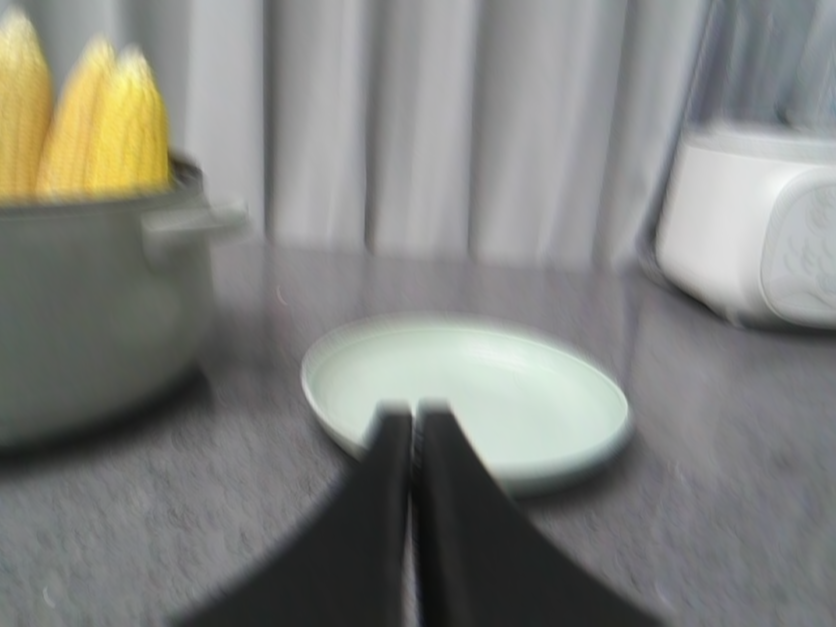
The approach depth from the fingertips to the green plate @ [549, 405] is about 0.269 m.
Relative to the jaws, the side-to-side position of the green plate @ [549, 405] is 0.089 m to the right.
